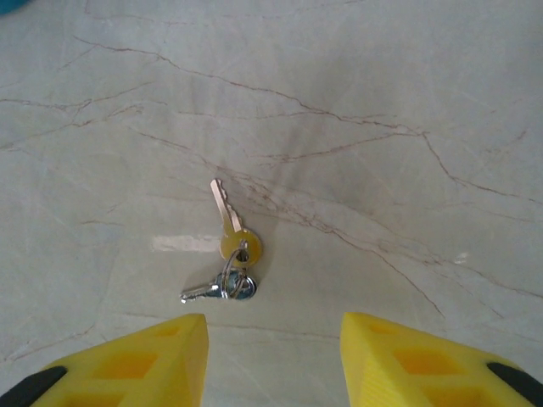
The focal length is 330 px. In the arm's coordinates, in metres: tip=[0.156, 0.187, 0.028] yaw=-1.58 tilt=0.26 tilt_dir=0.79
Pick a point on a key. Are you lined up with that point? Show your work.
Key: pixel (236, 233)
Spot straight below the gripper: (283, 292)
Error right in the image ≈ -0.015 m
Error up in the image ≈ 0.021 m
Image right, in the arm's axes = (cos(yaw), sin(yaw)) = (cos(-1.58), sin(-1.58)) = (-0.009, -1.000)
Image up, in the arm's axes = (-sin(yaw), cos(yaw)) = (1.000, -0.009)
Move = error right × image right + error up × image up = -0.015 × (-0.009, -1.000) + 0.021 × (1.000, -0.009) = (0.021, 0.015) m
Target = tip + move = (0.156, 0.187) + (0.021, 0.015) = (0.177, 0.202) m
Distance to move = √(0.021² + 0.015²) = 0.026 m
Lined up (within 0.02 m)? 0.026 ≥ 0.02, so no
